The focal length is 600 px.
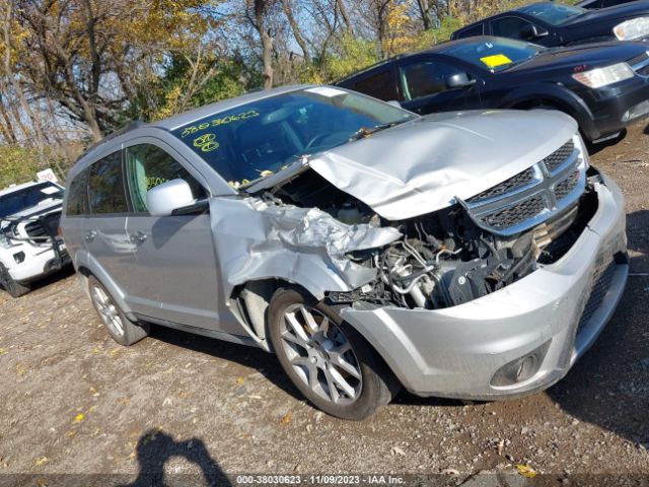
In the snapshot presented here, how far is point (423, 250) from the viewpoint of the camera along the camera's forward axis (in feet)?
9.55

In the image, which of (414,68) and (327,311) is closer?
(327,311)

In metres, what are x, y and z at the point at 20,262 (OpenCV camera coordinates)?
(-4.44, 0.27, 8.79)

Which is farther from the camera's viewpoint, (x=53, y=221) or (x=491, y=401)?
(x=53, y=221)

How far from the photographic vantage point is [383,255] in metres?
2.87

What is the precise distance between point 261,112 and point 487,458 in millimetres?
2696

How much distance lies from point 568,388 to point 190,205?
2.37 meters

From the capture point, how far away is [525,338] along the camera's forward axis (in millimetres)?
2643

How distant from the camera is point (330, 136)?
4039mm

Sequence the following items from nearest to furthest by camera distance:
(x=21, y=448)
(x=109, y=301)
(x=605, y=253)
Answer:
(x=605, y=253) → (x=21, y=448) → (x=109, y=301)

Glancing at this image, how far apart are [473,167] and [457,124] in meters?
0.69

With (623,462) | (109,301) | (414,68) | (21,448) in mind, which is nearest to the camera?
(623,462)

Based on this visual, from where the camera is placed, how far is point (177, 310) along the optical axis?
4289mm

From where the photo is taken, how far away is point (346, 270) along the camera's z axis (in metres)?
2.83

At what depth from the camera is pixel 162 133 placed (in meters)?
4.13

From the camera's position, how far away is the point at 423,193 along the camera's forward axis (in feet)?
9.27

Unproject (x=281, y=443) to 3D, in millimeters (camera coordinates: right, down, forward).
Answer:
(-245, 1139, 3416)

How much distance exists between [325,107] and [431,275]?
80.3 inches

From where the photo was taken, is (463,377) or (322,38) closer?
(463,377)

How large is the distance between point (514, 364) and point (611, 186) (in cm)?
157

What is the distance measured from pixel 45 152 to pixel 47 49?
2789 millimetres

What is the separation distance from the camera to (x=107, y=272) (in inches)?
200

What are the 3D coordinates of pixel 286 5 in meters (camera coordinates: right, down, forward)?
(-1.08, -6.78, 17.11)
